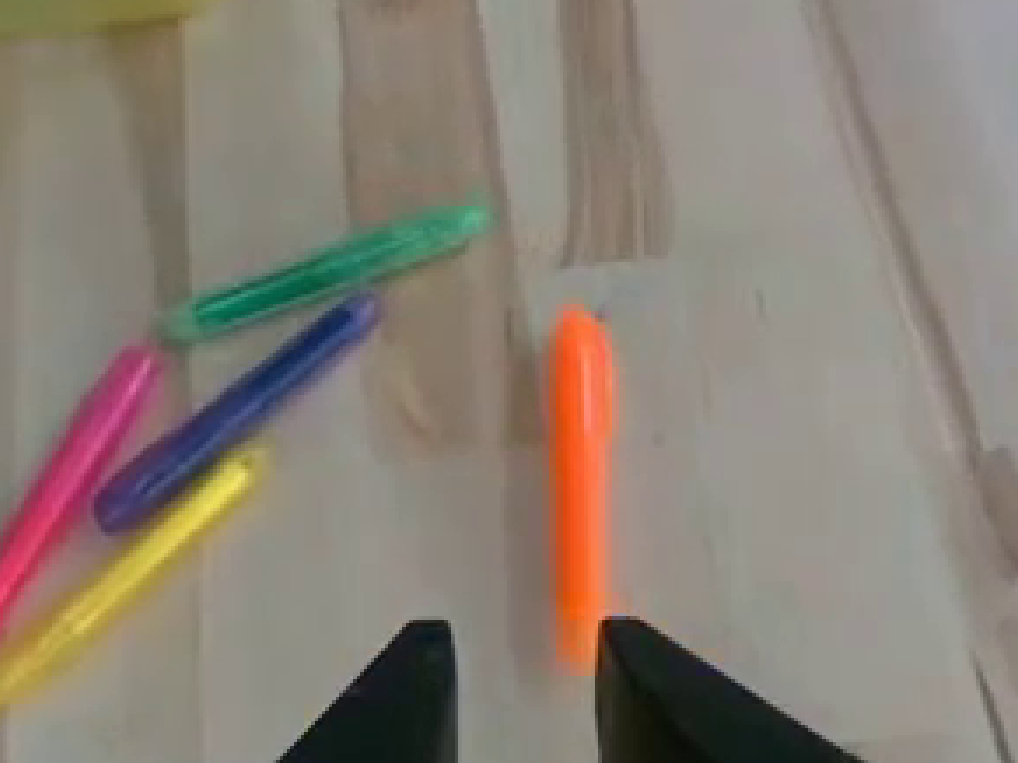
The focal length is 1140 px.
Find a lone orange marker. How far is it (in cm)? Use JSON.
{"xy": [575, 477], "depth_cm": 27.3}
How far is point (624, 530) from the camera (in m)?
0.272
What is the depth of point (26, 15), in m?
0.330
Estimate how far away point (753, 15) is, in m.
0.325
